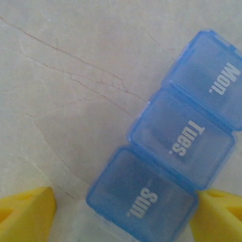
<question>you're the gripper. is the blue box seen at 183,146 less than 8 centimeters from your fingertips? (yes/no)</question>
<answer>yes</answer>
